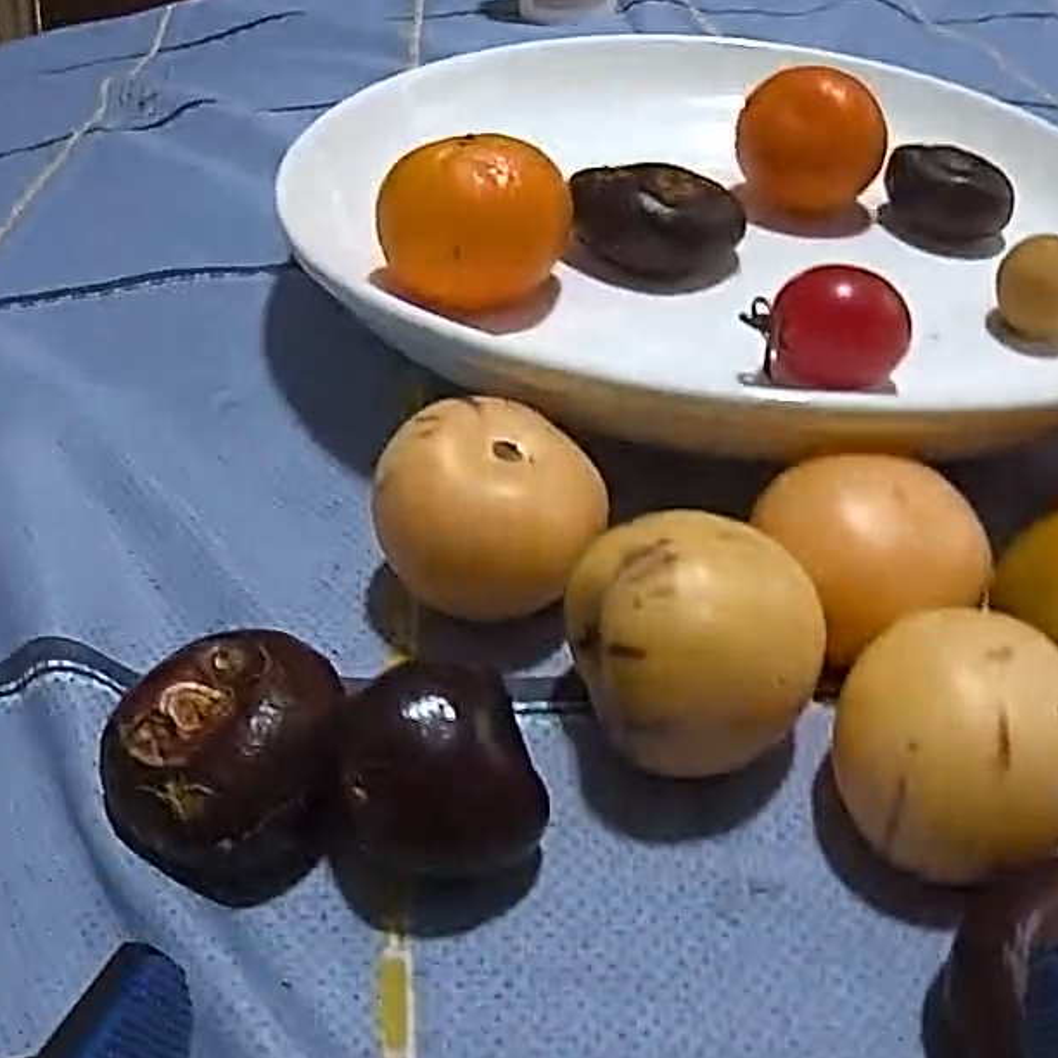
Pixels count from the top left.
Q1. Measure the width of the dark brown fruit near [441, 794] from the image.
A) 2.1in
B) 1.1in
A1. B

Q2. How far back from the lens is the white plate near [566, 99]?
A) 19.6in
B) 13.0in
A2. B

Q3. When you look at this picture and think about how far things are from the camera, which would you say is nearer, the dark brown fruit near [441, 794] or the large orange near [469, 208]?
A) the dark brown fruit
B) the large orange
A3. A

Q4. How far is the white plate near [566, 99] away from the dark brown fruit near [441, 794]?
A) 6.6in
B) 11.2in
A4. B

